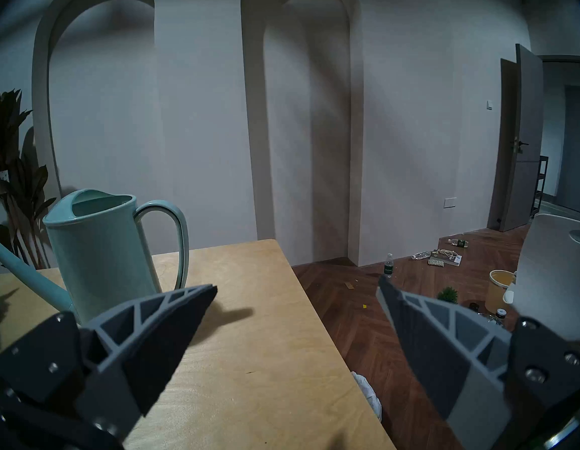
Query: What's the z-distance of point (510, 86) from the camera, in m? Round it. Digits only.
Result: 2.1
Query: How far would I have to move to get from point (476, 201) to point (96, 186) in a straight line, in m? Round it. Digits only.
Result: 3.4
Query: Along the viewing direction, how far away is point (488, 44), in m? Round it. Digits only.
Result: 1.9
Query: Is it the case that point (476, 201) lies farther from the camera than point (96, 186)? Return a boolean.
Result: true
Query: Hey, which is nearer the camera, point (258, 123) or point (432, 230)?
Result: point (258, 123)
